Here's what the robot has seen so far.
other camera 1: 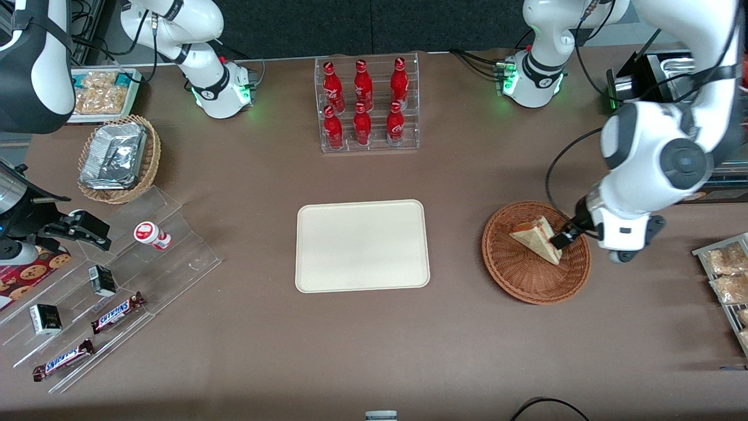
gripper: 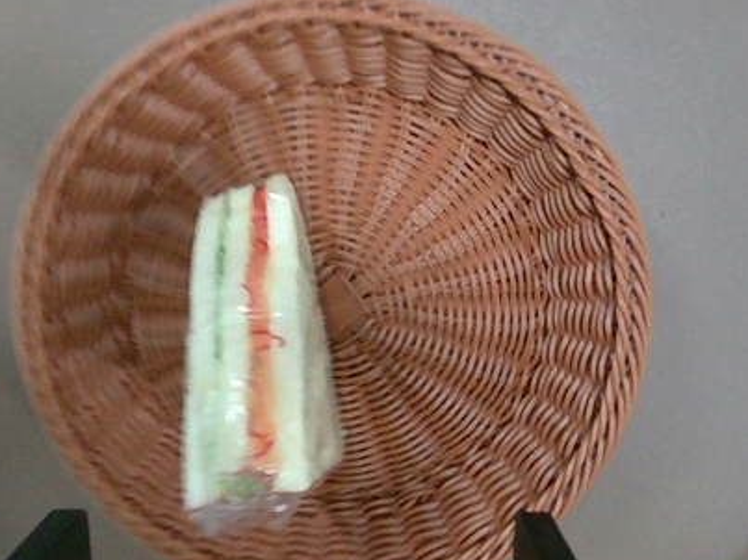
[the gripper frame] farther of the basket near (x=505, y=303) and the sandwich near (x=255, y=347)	The basket.
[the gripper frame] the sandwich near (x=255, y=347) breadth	6.4 centimeters.
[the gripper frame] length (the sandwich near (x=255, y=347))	15.3 centimeters.
